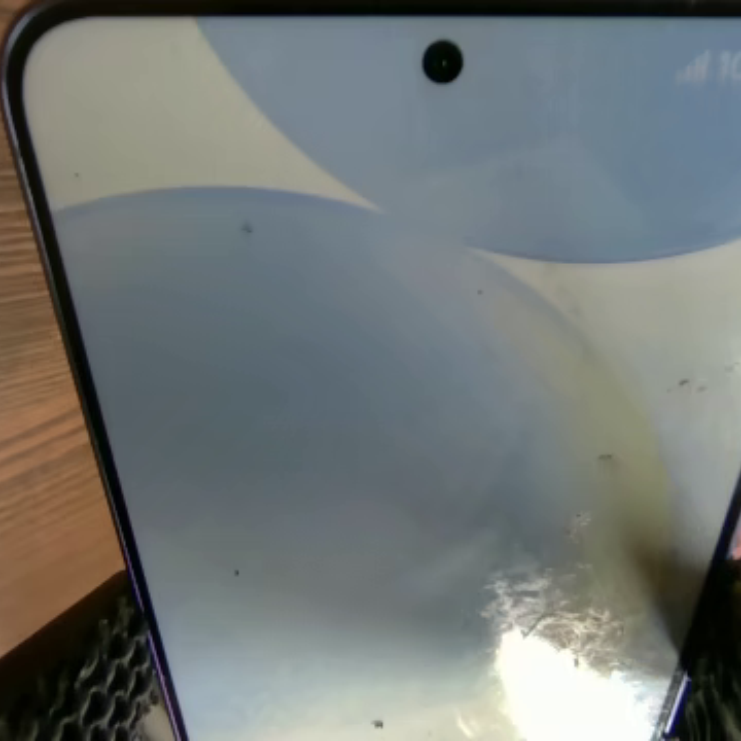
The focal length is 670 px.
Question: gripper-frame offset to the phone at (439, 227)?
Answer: Right: 0.005 m, up: 0.057 m, back: 0.010 m.

